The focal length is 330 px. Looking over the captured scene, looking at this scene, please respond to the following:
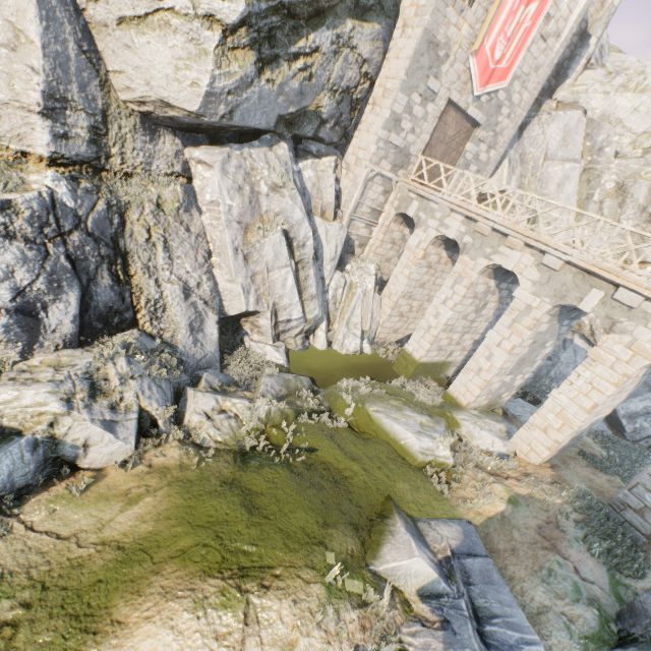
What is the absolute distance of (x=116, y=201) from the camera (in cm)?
996

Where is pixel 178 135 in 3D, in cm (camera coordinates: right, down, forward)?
(-528, -682, 1170)

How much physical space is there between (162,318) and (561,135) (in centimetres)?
2674

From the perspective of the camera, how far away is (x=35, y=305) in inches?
313

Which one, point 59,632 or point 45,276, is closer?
point 59,632

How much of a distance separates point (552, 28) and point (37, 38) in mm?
21476

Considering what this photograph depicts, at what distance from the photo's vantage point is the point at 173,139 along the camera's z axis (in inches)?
454

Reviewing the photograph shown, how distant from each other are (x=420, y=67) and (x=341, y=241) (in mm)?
8027

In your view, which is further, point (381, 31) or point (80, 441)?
point (381, 31)

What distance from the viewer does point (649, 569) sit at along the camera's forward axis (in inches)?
354

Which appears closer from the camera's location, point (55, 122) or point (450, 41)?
point (55, 122)

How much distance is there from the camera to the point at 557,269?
11.1 meters

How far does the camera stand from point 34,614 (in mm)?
5293

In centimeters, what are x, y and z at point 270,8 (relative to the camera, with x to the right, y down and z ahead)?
(-178, -1018, 1045)

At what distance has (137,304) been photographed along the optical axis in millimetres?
10383

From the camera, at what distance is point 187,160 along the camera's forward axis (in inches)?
469

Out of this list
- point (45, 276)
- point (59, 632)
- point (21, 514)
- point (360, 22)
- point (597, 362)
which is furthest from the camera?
point (360, 22)

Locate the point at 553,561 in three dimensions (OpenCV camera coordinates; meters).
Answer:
(5.64, 5.84, 8.04)

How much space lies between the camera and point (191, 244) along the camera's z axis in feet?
38.6

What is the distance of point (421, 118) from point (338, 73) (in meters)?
4.54

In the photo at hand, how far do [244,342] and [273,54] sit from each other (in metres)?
10.6

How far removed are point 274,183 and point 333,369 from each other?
327 inches

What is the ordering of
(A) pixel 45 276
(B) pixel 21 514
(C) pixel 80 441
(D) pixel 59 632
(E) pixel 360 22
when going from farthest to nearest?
(E) pixel 360 22
(A) pixel 45 276
(C) pixel 80 441
(B) pixel 21 514
(D) pixel 59 632
